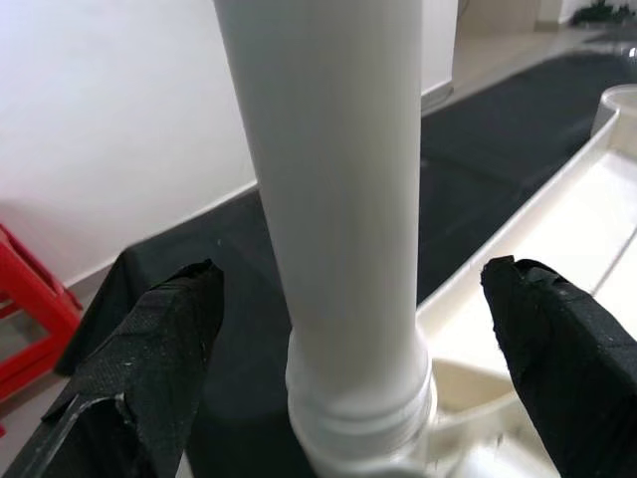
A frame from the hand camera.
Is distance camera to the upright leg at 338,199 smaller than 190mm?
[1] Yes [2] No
[1] Yes
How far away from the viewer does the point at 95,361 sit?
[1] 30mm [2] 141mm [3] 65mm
[3] 65mm
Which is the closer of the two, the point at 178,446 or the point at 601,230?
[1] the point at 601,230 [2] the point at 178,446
[2] the point at 178,446
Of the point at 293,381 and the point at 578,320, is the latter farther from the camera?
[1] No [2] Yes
[1] No
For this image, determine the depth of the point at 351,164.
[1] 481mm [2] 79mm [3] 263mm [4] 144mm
[2] 79mm
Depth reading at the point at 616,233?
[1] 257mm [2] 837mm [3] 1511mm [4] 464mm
[1] 257mm
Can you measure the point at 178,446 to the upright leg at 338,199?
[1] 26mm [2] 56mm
[2] 56mm
